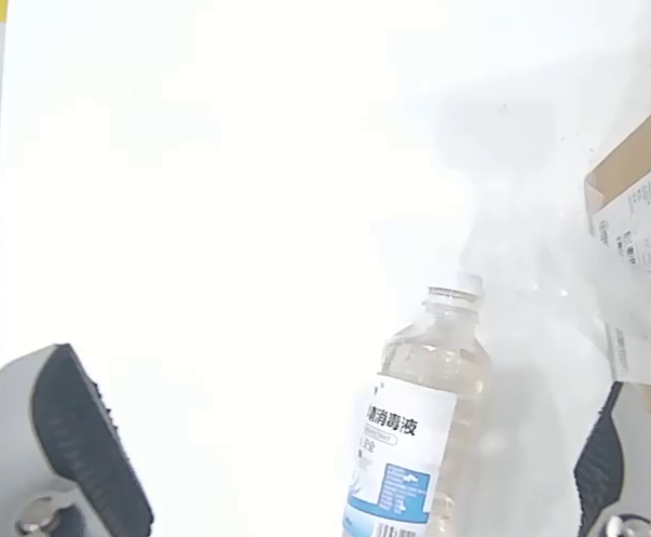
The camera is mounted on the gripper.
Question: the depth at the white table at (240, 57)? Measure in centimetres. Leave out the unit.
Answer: 38

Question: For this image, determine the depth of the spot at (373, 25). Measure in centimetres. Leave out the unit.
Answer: 37

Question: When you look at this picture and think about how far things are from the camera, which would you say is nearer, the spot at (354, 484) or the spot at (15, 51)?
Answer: spot at (354, 484)

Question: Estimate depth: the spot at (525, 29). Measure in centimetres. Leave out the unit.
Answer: 35

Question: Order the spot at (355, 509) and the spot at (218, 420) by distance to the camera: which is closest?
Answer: spot at (355, 509)

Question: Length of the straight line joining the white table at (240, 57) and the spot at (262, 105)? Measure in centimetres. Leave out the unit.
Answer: 4

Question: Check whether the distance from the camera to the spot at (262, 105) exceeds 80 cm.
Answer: No

